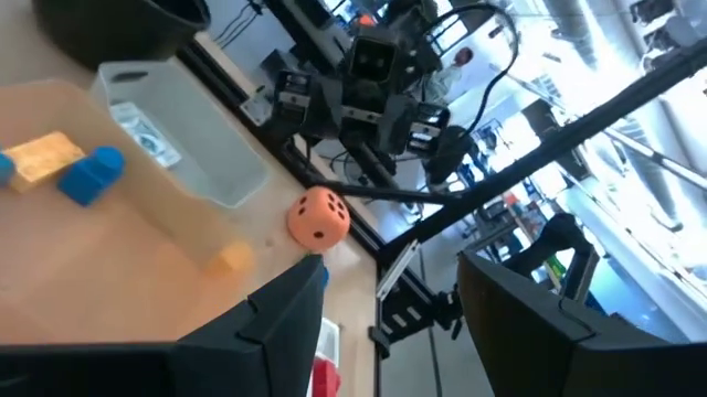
How far is the spot at 516,221 from me, looking through this camera?
Answer: 4.80 meters
what is distance of the spot at 649,264 to the camera
Answer: 4.25 meters
Tell me the distance from the viewpoint to the spot at 267,129.
Answer: 0.69 meters
Compute the depth of the spot at 626,221 in camera coordinates.
Answer: 4.36 meters
In this picture, how far from the camera is the spot at 155,331?
Answer: 0.33 meters
